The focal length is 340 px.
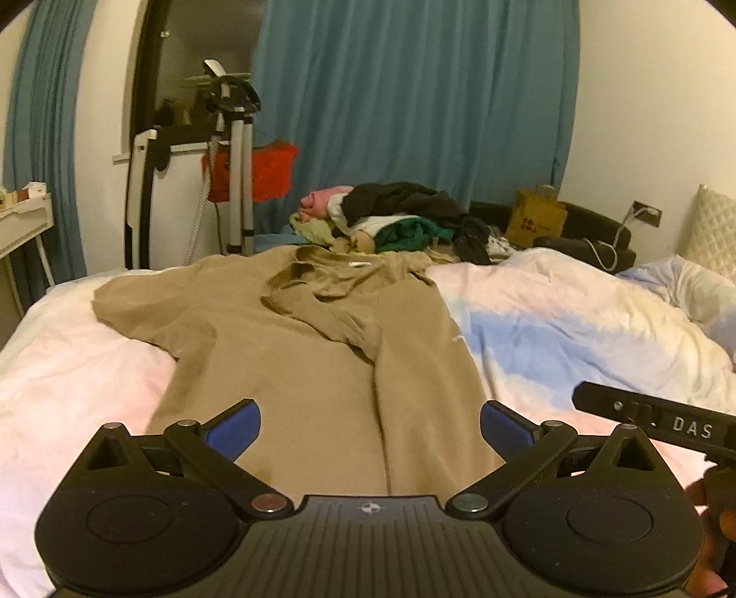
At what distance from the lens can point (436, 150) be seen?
1517 mm

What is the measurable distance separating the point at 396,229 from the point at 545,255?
57.5 cm

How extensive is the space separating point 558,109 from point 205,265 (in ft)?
6.78

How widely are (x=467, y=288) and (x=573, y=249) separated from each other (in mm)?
819

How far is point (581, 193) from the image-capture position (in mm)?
1647

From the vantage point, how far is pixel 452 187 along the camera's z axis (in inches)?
64.25

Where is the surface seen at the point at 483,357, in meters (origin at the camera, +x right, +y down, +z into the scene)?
(0.146, 0.052, 0.426)

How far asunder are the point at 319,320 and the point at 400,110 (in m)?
1.40

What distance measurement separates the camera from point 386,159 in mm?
1494

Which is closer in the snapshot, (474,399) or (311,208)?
(474,399)

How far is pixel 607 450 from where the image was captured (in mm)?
67

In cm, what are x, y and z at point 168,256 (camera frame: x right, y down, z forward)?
(-102.2, -30.4, 147.9)

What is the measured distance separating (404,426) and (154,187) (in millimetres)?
1648

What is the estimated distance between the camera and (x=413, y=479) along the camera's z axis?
0.775 feet

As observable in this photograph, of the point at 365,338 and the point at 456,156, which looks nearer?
the point at 365,338

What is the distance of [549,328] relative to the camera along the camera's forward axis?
20.40 inches

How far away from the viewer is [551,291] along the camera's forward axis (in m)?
0.61

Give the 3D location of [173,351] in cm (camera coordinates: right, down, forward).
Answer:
(-21.7, 3.7, 32.7)

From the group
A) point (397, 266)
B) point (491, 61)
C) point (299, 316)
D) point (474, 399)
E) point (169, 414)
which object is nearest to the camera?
point (169, 414)

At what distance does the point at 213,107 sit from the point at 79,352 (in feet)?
2.32

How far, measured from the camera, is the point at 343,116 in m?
1.35

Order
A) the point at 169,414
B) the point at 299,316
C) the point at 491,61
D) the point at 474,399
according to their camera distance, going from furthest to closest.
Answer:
the point at 491,61, the point at 299,316, the point at 474,399, the point at 169,414

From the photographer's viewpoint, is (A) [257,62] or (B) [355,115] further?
(B) [355,115]
